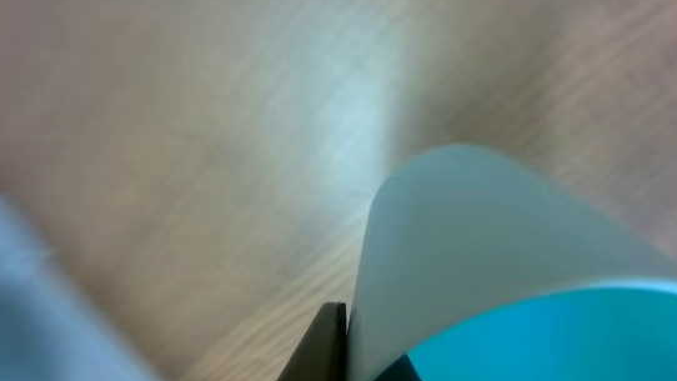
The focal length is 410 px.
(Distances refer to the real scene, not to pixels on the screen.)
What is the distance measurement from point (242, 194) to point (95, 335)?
0.626 feet

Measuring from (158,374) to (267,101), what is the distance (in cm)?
25.2

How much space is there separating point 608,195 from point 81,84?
0.375 metres

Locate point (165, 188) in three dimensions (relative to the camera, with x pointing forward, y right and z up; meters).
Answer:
(0.308, -0.130, 0.002)

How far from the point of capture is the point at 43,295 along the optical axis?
345 millimetres

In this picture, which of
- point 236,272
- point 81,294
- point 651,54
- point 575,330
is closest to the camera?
point 575,330

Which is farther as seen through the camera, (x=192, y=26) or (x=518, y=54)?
(x=192, y=26)

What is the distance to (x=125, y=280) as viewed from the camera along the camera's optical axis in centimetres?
33.4

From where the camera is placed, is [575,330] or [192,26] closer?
[575,330]

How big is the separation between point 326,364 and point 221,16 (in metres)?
0.262

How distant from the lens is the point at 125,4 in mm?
280

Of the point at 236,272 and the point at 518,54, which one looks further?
the point at 236,272

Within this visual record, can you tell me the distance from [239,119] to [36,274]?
0.746 ft

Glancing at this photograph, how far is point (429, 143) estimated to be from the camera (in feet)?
0.870

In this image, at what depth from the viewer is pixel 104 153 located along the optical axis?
0.310 meters

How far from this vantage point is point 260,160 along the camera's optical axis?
289mm

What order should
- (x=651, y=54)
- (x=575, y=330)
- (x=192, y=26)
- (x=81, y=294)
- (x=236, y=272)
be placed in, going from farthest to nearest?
1. (x=81, y=294)
2. (x=236, y=272)
3. (x=192, y=26)
4. (x=651, y=54)
5. (x=575, y=330)

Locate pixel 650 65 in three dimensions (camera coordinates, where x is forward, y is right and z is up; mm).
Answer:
(232, 185, 74)

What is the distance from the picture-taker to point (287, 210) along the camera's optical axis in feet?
0.966

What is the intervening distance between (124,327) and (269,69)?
24.9 cm

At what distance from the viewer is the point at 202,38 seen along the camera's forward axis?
276mm

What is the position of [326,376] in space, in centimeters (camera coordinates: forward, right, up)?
(6.2, -0.2, -2.8)

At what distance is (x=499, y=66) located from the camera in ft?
0.810
